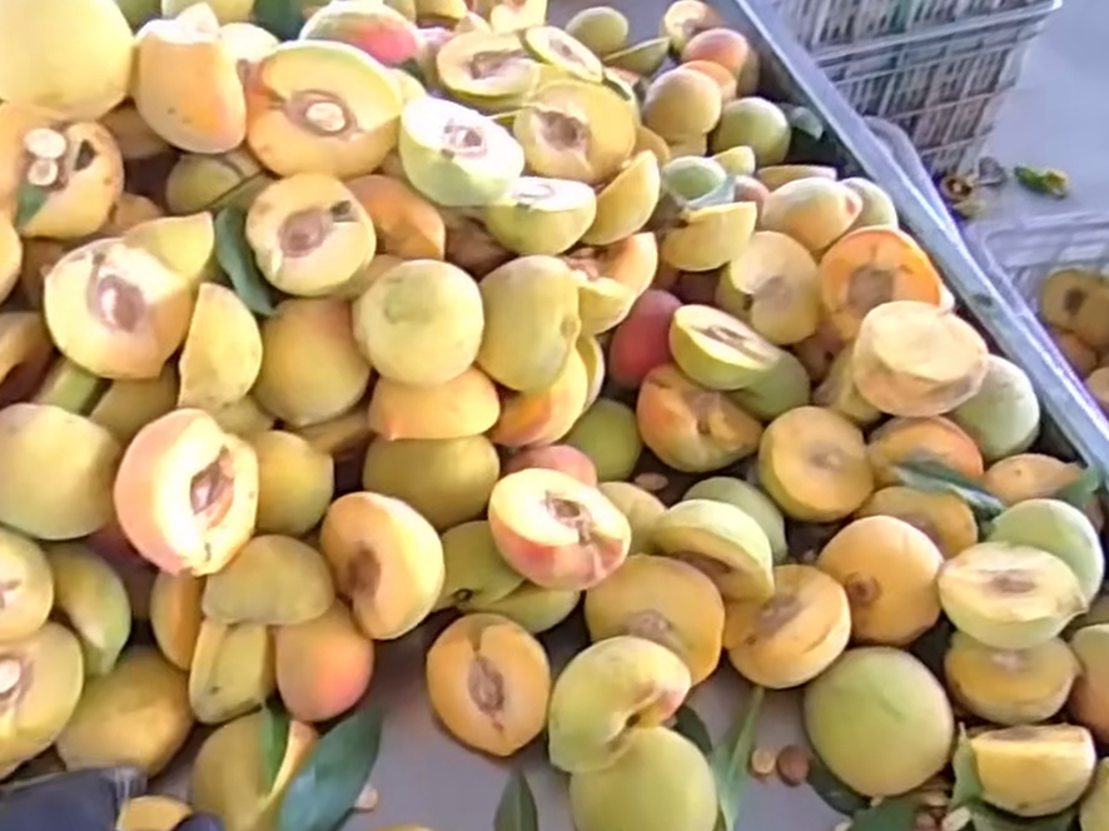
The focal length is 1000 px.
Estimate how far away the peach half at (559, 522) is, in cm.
46.4
